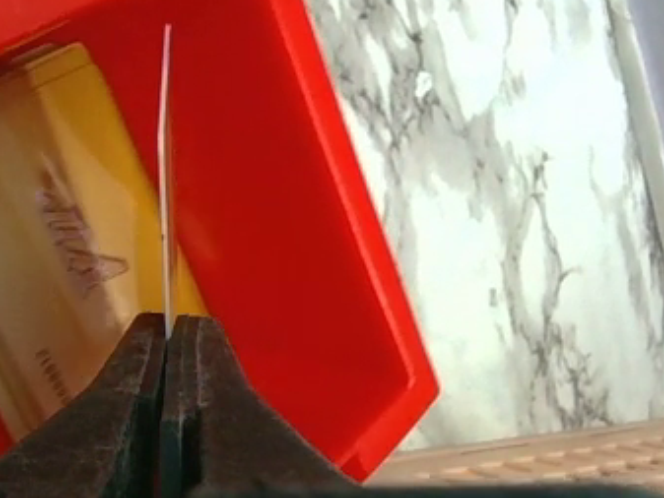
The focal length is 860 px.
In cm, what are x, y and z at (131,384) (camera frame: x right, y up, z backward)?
(-2.5, -1.7, -10.5)

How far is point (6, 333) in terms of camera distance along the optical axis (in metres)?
0.193

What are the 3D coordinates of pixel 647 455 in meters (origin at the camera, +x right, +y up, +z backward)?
(0.124, -0.082, -0.363)

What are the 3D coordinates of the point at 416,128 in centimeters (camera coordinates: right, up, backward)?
(3.0, 4.4, -32.1)

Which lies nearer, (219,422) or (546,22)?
(219,422)

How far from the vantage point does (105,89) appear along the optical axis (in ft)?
0.687

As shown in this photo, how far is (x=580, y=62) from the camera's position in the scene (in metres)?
0.403

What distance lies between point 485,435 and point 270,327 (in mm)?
166

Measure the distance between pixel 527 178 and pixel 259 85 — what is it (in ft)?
0.710

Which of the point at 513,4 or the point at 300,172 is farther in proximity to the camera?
the point at 513,4

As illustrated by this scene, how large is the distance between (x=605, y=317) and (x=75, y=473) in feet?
1.213

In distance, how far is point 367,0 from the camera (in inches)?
11.90

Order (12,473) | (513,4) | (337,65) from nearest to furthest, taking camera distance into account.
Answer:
(12,473), (337,65), (513,4)

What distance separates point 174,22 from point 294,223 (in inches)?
2.02

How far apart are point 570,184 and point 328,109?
0.244 meters

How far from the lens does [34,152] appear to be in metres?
0.196

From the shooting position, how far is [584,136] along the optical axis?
0.404 metres

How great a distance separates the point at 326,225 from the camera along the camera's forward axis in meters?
0.186

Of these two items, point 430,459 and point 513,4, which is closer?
point 430,459

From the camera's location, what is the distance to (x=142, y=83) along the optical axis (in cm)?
20.0

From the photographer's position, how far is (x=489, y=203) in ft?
1.156

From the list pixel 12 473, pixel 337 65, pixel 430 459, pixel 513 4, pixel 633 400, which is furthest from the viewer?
pixel 633 400

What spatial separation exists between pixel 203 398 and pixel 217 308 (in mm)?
123
